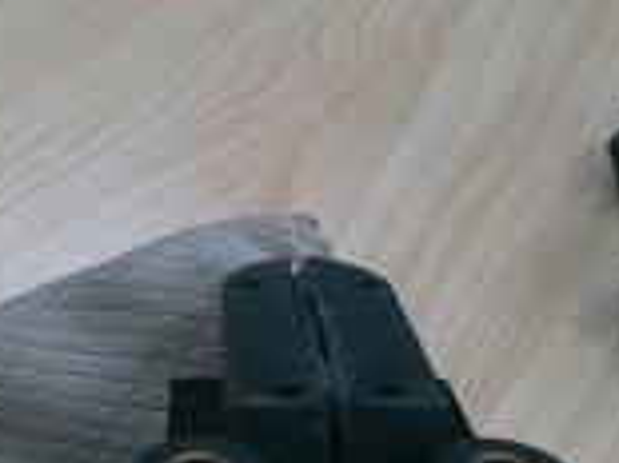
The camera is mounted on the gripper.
Estimate the distance between the camera and point <321, 5>. 299 millimetres.
How far is point <261, 49> to point <469, 117>? 68 millimetres.
From the camera's point of view, is point <577, 445> or point <469, 117> farther away? Point <469, 117>.
